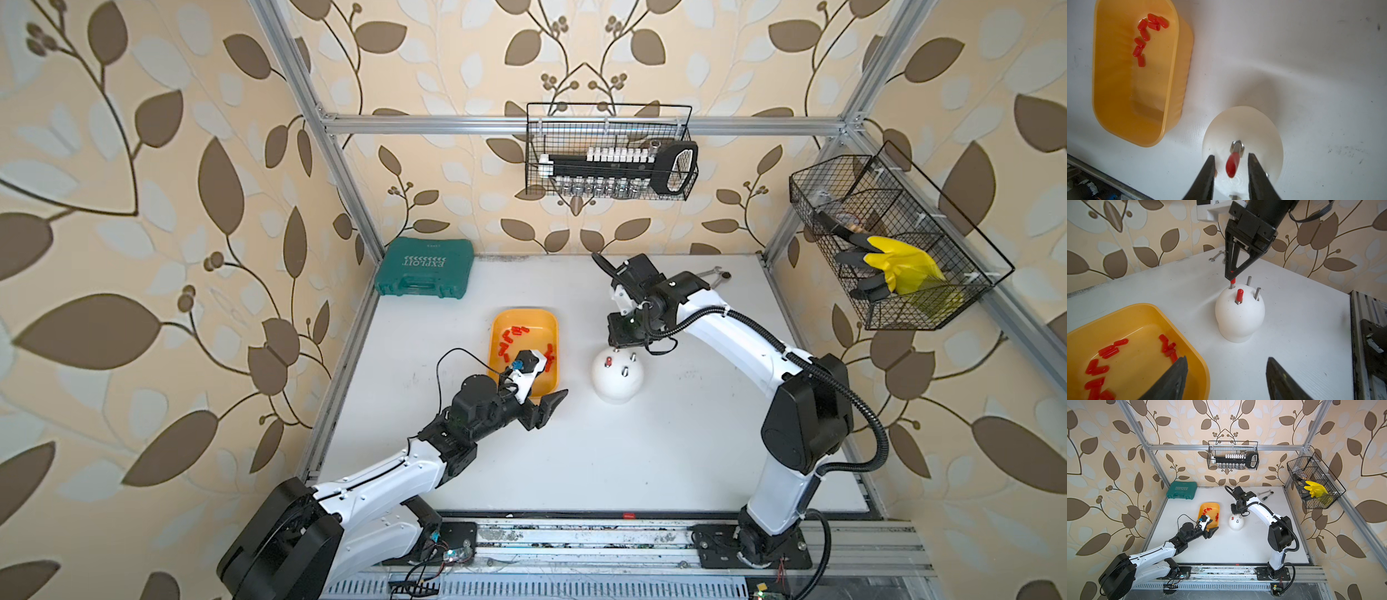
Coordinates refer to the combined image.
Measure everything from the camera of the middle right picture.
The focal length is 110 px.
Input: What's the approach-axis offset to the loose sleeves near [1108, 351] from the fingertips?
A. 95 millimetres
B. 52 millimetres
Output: A.
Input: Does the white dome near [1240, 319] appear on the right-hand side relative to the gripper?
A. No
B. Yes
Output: B.
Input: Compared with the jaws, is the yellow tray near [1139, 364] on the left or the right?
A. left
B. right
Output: A.
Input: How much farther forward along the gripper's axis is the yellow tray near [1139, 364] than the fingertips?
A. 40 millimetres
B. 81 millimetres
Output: B.
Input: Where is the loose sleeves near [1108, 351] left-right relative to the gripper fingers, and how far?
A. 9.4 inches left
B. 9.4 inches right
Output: A.
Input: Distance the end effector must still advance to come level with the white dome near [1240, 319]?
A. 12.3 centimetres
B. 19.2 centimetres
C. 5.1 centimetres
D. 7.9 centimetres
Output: A.
